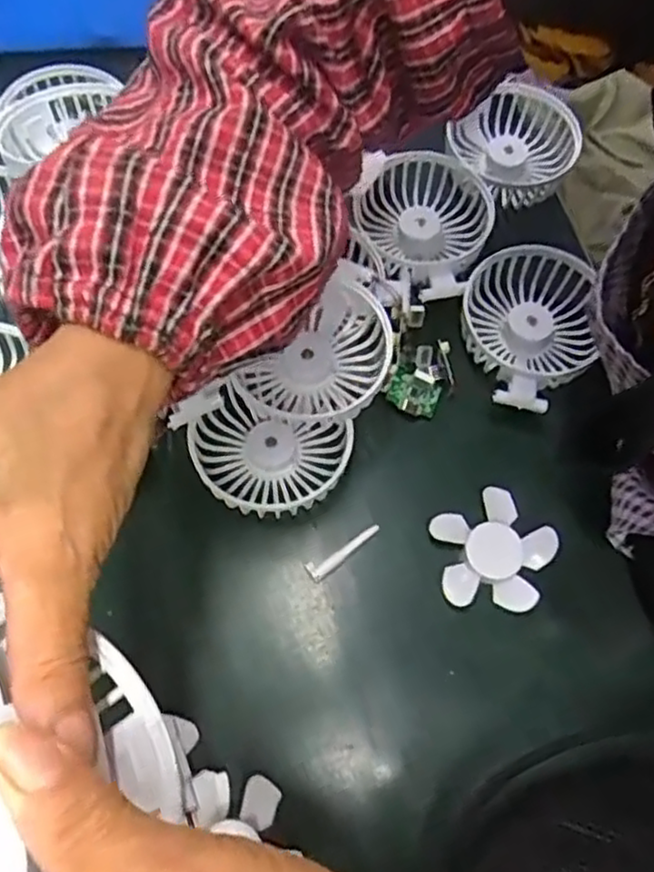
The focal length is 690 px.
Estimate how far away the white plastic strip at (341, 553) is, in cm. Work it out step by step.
Opposite edges: (306, 572), (379, 529)
Physical span ≈ 4.8 cm
Apparent span = √((379 − 306)² + (572 − 529)²) = 85 px
Depth = focal length × physical span / apparent span = 690 × 4.8 / 85 = 39.0 cm
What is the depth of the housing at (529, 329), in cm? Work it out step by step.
Opposite edges: (533, 244), (533, 413)
Physical span ≈ 10.6 cm
Apparent span = 413 − 244 = 169 px
Depth = focal length × physical span / apparent span = 690 × 10.6 / 169 = 43.3 cm
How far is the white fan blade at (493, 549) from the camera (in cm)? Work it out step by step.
Opposite edges: (429, 535), (557, 535)
Physical span ≈ 7.3 cm
Apparent span = 557 − 429 = 128 px
Depth = focal length × physical span / apparent span = 690 × 7.3 / 128 = 39.4 cm
